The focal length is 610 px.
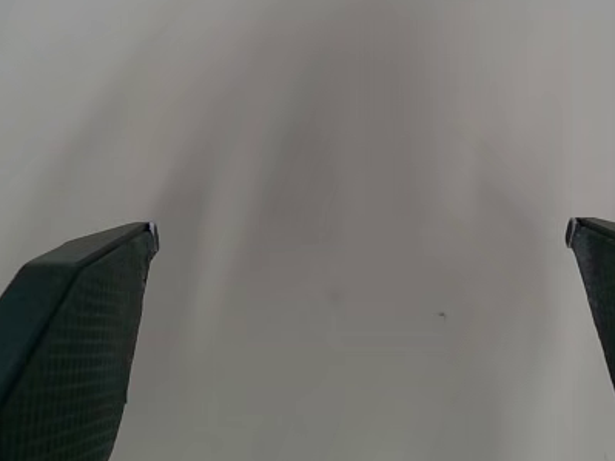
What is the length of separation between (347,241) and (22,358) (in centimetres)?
10.6

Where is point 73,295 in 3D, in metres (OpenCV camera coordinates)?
(-0.027, 0.007, 0.072)

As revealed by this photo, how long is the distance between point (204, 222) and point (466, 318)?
0.236ft

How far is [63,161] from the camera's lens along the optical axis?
173mm

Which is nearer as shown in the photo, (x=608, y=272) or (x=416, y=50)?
(x=608, y=272)

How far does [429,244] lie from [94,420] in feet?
0.34

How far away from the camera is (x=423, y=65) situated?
0.19 m

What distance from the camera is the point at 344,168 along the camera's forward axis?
17.3 centimetres

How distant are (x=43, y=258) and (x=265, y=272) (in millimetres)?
82

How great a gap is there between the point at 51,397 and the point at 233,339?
79 millimetres

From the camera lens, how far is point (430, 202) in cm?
16.7

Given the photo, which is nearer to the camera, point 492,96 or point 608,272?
point 608,272

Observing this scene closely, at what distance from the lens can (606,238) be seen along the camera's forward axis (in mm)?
88

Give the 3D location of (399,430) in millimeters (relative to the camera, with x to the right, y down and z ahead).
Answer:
(20, 43, 132)

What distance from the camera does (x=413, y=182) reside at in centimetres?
17.0

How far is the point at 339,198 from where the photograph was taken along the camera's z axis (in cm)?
16.8

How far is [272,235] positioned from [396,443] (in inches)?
2.41

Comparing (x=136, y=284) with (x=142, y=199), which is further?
(x=142, y=199)

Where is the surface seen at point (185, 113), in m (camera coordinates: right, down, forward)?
(-0.036, -0.035, 0.180)

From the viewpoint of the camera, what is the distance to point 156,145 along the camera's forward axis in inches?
6.90

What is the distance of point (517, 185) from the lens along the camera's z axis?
0.17 m
